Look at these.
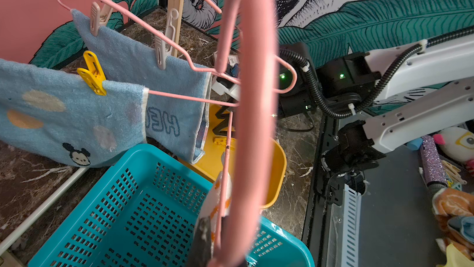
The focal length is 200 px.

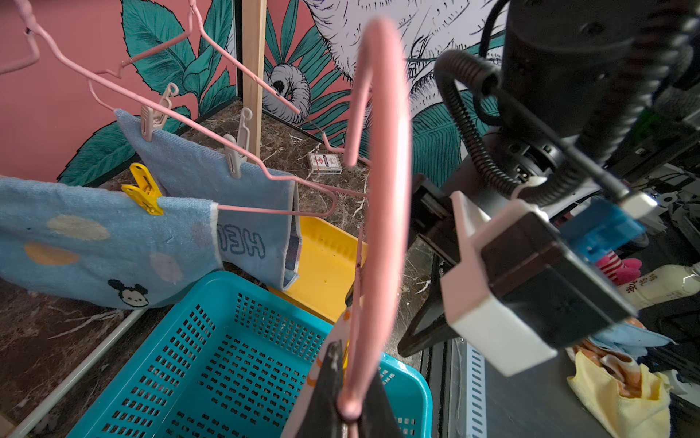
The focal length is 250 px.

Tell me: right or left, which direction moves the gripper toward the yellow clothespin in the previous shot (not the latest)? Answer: left
